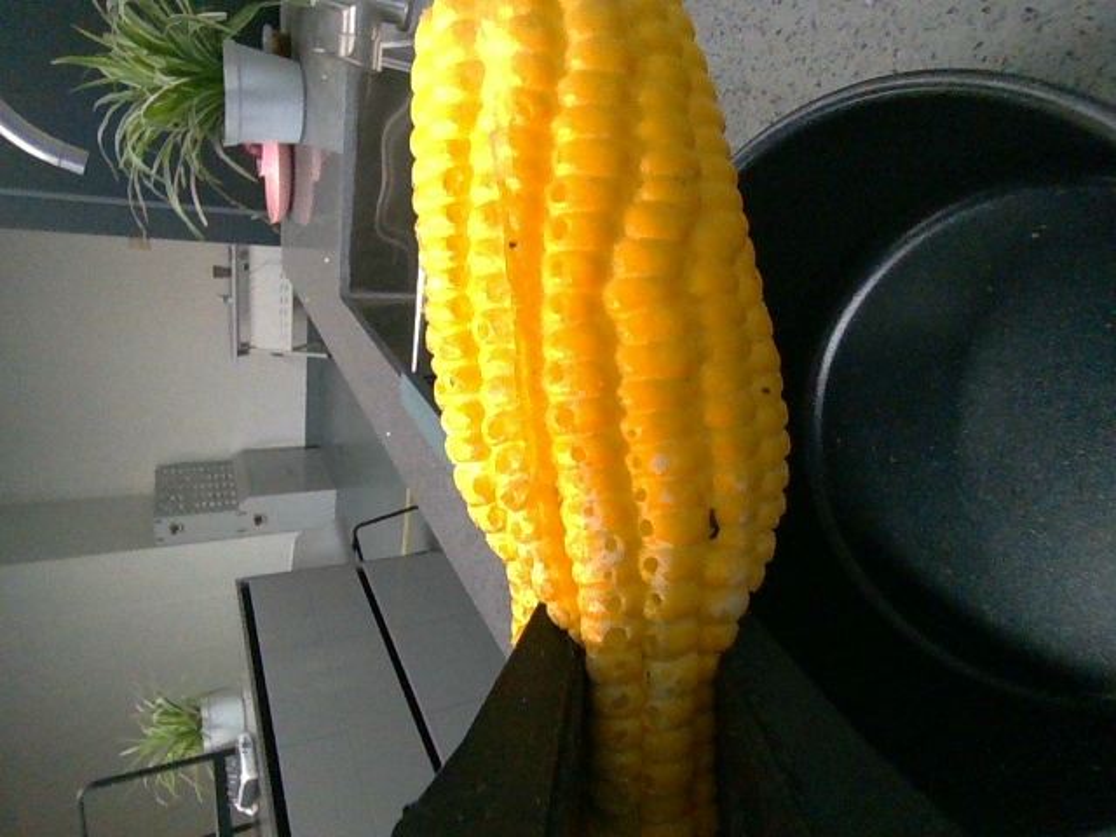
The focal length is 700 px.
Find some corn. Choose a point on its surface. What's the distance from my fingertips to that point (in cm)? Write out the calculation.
Where the fingertips would meet: at (613, 583), depth ≈ 10.0 cm
Corn: at (611, 384), depth ≈ 7.7 cm
Forward = object depth - fingertip depth = 7.7 - 10.0 = -2.3 cm
Right of the fingertips ≈ -0.2 cm
Down from the fingertips ≈ -2.7 cm
Straight-line distance = sqrt(forward^2 + right^2 + down^2) = sqrt((-2.3)^2 + (-0.2)^2 + (-2.7)^2) = 3.6 cm
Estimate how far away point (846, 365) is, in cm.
24.7
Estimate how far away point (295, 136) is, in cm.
126.6
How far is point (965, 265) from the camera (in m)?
0.21
